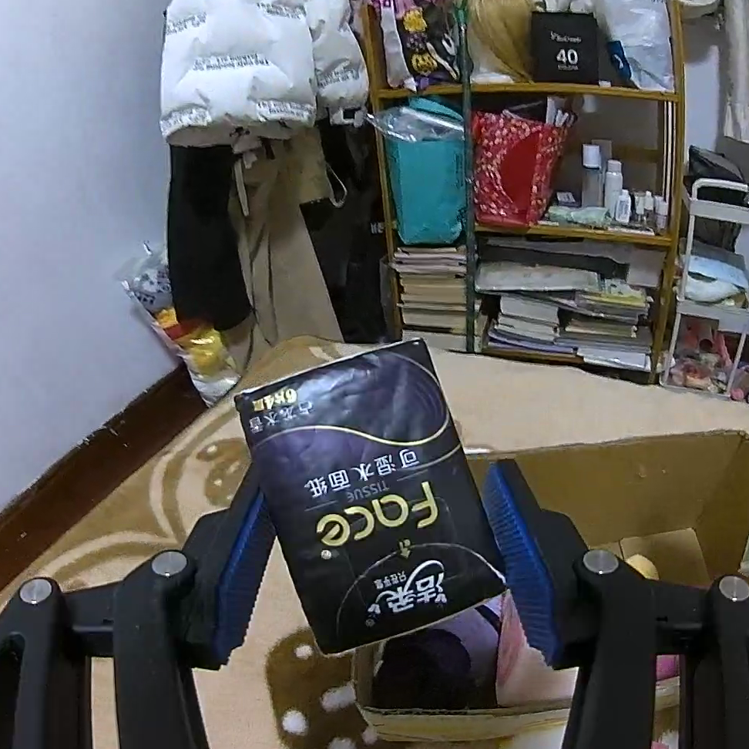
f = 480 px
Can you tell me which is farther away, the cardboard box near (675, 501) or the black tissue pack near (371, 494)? The cardboard box
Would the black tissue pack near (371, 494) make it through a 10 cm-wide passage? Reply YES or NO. YES
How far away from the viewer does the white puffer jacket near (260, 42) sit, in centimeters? ~69.8 cm
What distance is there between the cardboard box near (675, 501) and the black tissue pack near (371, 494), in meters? ~0.287 m
